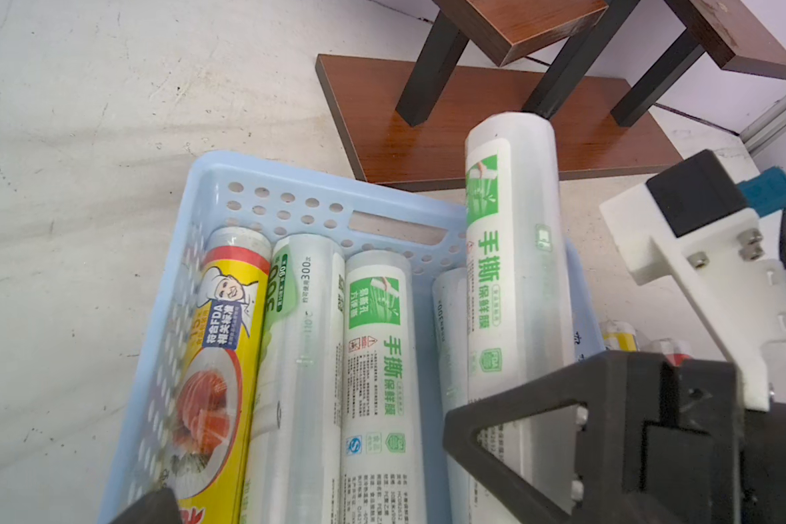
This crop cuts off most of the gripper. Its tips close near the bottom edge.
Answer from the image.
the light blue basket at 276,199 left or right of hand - left
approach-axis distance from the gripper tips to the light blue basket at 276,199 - 19.2 cm
